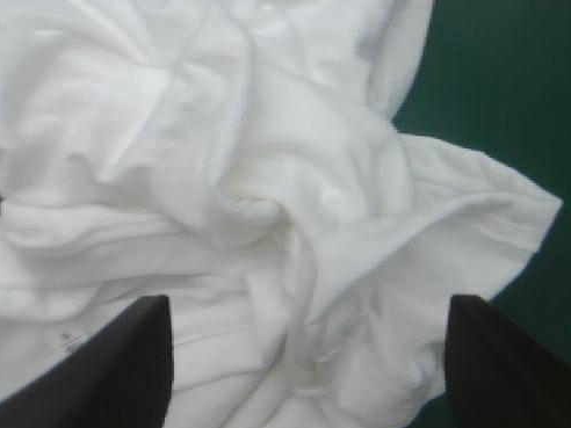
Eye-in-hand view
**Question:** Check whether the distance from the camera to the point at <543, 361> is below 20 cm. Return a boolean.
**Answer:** true

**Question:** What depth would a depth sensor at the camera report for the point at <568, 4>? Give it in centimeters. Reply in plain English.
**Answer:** The camera is 24.3 cm from the point at <568, 4>.

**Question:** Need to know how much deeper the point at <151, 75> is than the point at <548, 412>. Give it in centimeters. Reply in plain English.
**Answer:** Just about 14.0 cm.

